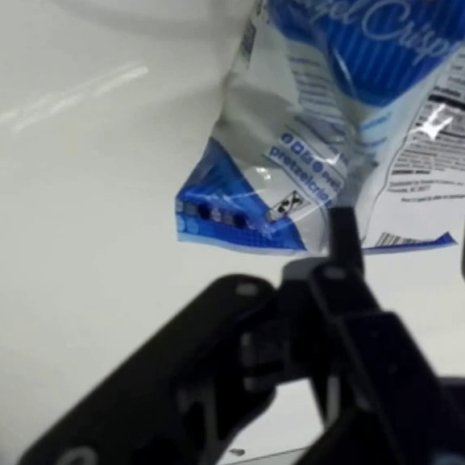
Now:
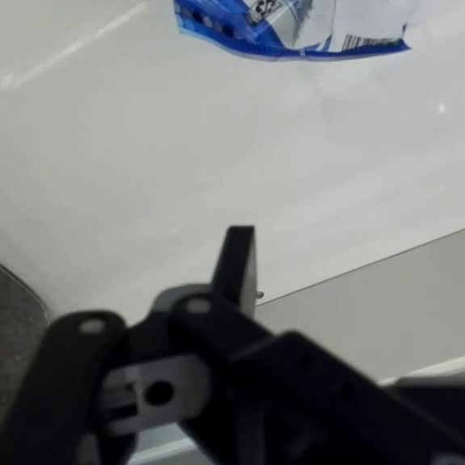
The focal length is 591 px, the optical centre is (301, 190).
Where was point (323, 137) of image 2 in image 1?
hidden
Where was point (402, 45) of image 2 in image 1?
[448, 239]
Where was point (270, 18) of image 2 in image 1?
[294, 215]
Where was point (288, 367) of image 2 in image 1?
on the gripper
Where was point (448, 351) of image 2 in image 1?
out of view
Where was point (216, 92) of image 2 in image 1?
[215, 256]
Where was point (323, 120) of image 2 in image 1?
hidden
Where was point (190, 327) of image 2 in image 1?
on the gripper
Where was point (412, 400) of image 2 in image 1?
on the gripper
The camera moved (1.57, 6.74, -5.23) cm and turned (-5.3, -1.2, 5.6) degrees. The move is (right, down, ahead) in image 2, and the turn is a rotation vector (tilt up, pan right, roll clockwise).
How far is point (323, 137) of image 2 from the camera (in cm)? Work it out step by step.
Match in image 1: hidden, so can't triangulate
Depth by eye ≈ 38.4 cm
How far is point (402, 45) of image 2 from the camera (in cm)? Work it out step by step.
Match in image 1: (448, 239)
Lens distortion: small
Without the rotation = (448, 239) rotated by (5.3, 1.2, -5.6) degrees = (462, 169)
Disparity in y = 169 − 45 = 124 px
Pixels from centre = 169 − 190 = -21 px
Depth = (focal length × move down − pixels from centre × move ahead) ÷ disparity = (591 × 6.74 − (-21) × (-5.23)) ÷ 124 = (3983.34 − 109.83) ÷ 124 = 3873.51 ÷ 124 = 31.2 cm
